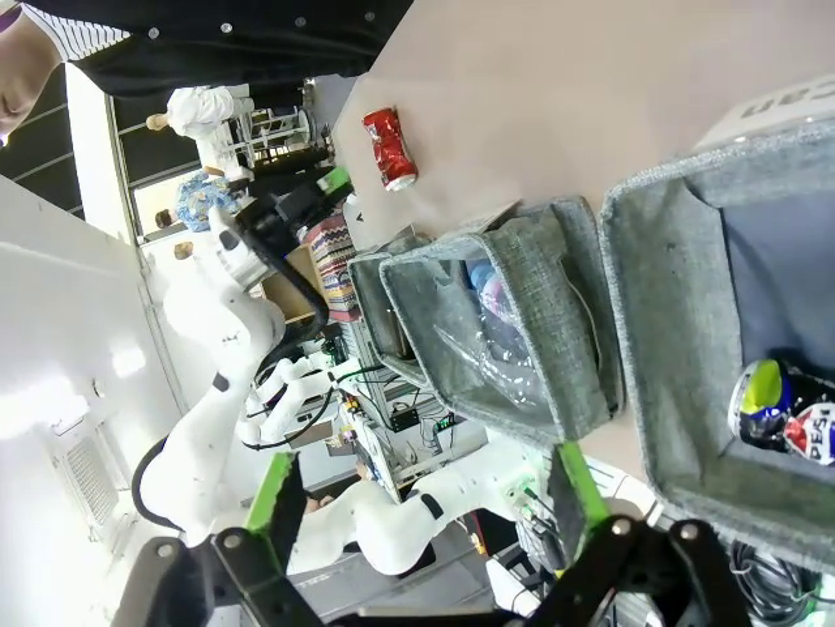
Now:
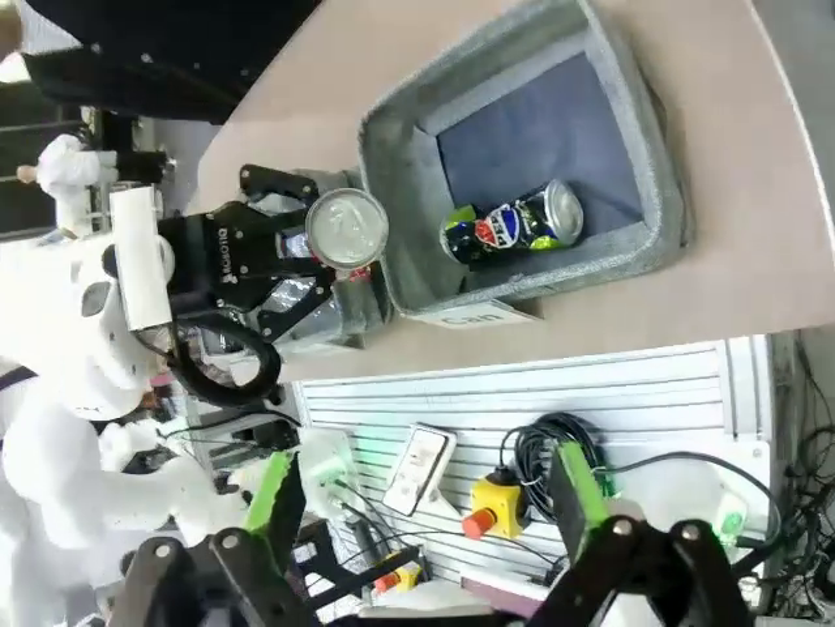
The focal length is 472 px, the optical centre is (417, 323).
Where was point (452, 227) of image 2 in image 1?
[750, 413]
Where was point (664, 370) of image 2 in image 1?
out of view
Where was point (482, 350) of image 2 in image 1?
hidden
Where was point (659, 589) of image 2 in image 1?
on the gripper
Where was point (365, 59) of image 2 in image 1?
[570, 31]
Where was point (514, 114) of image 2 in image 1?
out of view
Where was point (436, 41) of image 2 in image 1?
[708, 28]
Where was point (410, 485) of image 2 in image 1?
hidden
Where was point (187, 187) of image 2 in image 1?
[332, 107]
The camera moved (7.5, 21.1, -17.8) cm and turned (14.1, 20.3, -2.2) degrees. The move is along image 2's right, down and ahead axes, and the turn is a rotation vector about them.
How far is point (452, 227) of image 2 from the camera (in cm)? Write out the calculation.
Match in image 1: (750, 413)
Lens distortion: too large to triangulate
Depth by eye ≈ 44.1 cm
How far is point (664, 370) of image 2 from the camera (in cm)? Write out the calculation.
Match in image 1: out of view, so can't triangulate
Depth by eye ≈ 49.6 cm
